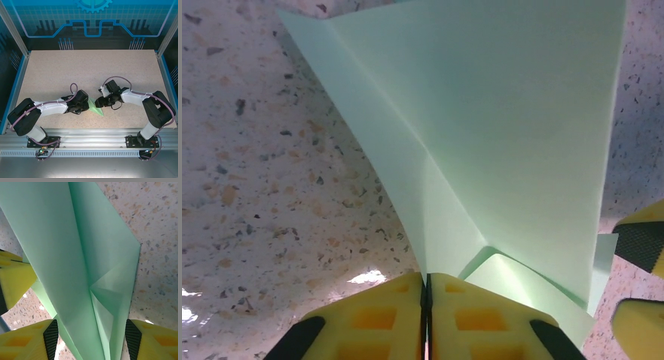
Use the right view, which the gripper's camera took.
- Looking at the gripper, is the pale mint-green paper plane at pixel (505, 135) off to its left or its right?
- right
- image from the wrist: is it up or down to get on the pale mint-green paper plane at pixel (505, 135)
- up
- How far is the pale mint-green paper plane at pixel (505, 135) in front of your fingers, counting only the direction they point?
- about 4 cm
